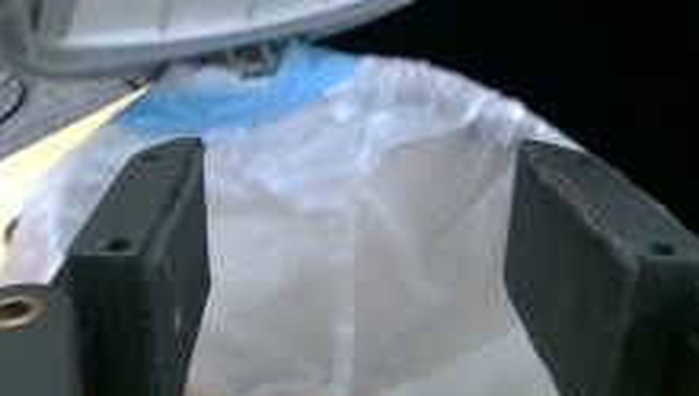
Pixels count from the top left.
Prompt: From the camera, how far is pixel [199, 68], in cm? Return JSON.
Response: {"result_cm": 23.5}

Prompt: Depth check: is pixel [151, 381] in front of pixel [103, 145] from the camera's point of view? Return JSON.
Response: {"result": true}

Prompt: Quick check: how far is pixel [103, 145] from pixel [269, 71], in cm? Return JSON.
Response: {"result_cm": 6.4}

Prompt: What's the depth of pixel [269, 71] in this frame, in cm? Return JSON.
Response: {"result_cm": 24.5}

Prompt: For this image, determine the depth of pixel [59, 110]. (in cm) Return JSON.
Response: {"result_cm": 154.5}

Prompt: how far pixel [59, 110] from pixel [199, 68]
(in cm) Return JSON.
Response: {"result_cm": 145.4}

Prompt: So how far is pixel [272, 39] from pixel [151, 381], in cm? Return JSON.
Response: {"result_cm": 18.7}

